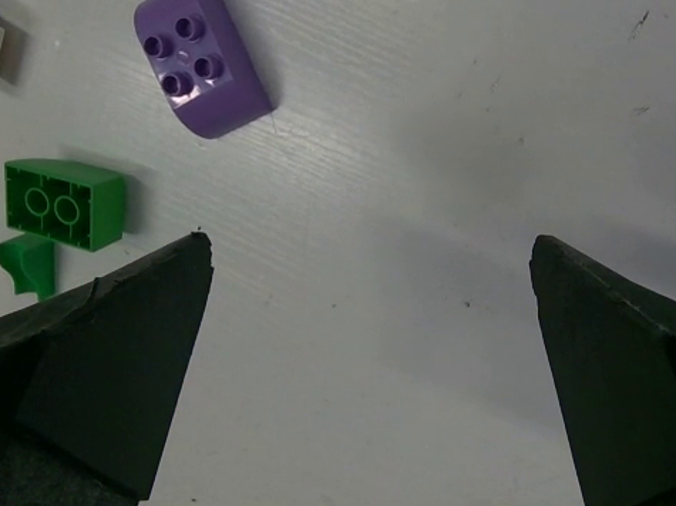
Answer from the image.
direction to move the dark green brick @ (61, 201) to reach the purple brick @ (198, 53), left or right: right
The vertical direction in the picture that takes the dark green brick @ (61, 201) to the purple brick @ (198, 53) is up.
